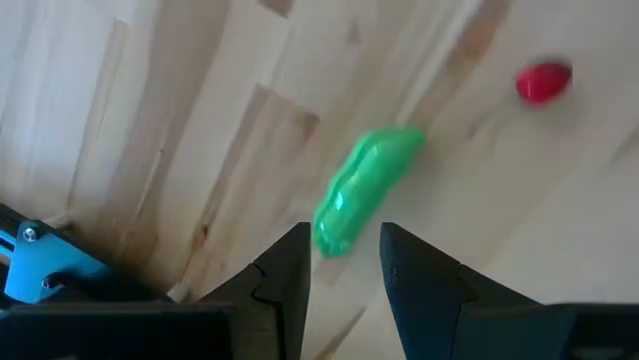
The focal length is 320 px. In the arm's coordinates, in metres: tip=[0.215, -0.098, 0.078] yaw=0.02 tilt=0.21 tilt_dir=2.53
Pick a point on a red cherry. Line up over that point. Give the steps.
Red cherry: pixel (542, 80)
Spot straight below the gripper: (362, 190)
Offset right in the image ≈ 0.087 m
Offset up in the image ≈ 0.056 m
Image right, in the arm's axes = (cos(yaw), sin(yaw)) = (cos(0.02), sin(0.02)) = (1.000, 0.020)
Image up, in the arm's axes = (-sin(yaw), cos(yaw)) = (-0.020, 1.000)
Move = offset right × image right + offset up × image up = 0.087 × (1.000, 0.020) + 0.056 × (-0.020, 1.000) = (0.086, 0.058) m
Goal = tip + move = (0.215, -0.098) + (0.086, 0.058) = (0.301, -0.040) m
Length of the move = √(0.086² + 0.058²) = 0.104 m
Lined up before the move (within 0.02 m)? 0.104 ≥ 0.02, so no
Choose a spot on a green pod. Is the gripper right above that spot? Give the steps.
Green pod: pixel (380, 158)
Spot straight below the gripper: (362, 190)
Offset right in the image ≈ 0.009 m
Offset up in the image ≈ 0.018 m
Image right, in the arm's axes = (cos(yaw), sin(yaw)) = (cos(0.02), sin(0.02)) = (1.000, 0.020)
Image up, in the arm's axes = (-sin(yaw), cos(yaw)) = (-0.020, 1.000)
Move = offset right × image right + offset up × image up = 0.009 × (1.000, 0.020) + 0.018 × (-0.020, 1.000) = (0.009, 0.018) m
Goal = tip + move = (0.215, -0.098) + (0.009, 0.018) = (0.224, -0.080) m
Length of the move = √(0.009² + 0.018²) = 0.02012 m
Lined up (within 0.02 m)? 0.02012 ≥ 0.02, so no
